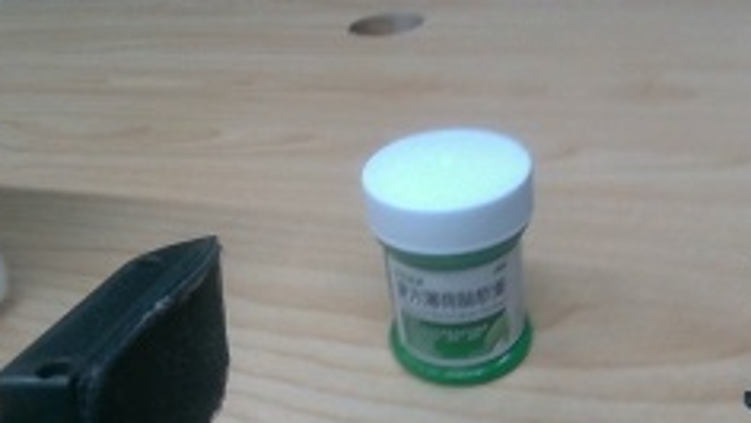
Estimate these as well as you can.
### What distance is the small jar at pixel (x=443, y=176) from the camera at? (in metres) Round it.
Around 0.16 m.

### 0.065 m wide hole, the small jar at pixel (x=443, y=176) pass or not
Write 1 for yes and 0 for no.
1

